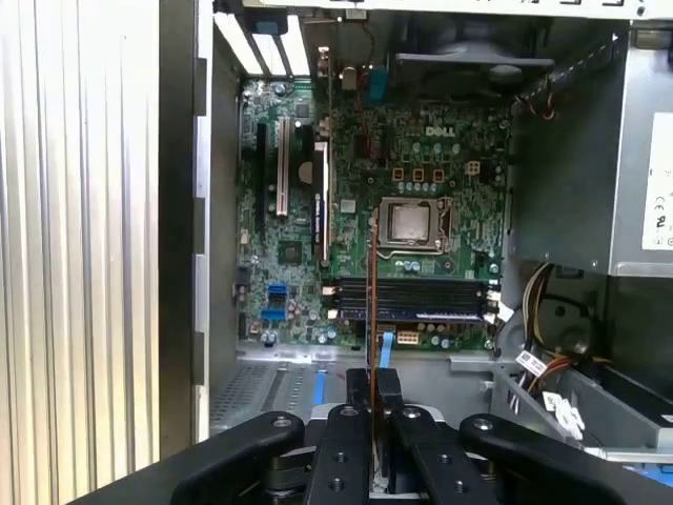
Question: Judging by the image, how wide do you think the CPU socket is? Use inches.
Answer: The CPU socket: about 2.1 inches.

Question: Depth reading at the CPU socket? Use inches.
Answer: Roughly 14.9 inches from the viewpoint.

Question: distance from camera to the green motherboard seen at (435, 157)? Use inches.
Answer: The depth is 14.9 inches.

